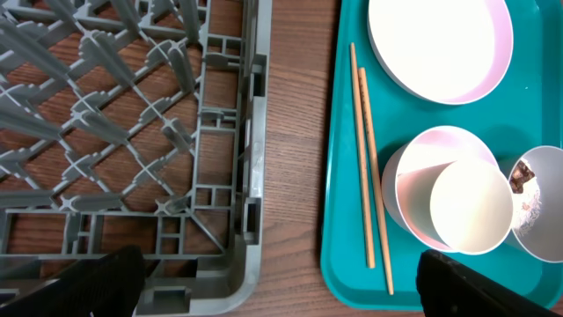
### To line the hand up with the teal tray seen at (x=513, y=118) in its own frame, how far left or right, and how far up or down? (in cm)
right: 29.1, then down: 3.8

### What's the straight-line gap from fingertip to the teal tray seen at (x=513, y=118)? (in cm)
40.0

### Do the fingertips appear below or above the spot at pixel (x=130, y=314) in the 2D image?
above

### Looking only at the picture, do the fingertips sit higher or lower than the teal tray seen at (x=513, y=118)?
lower

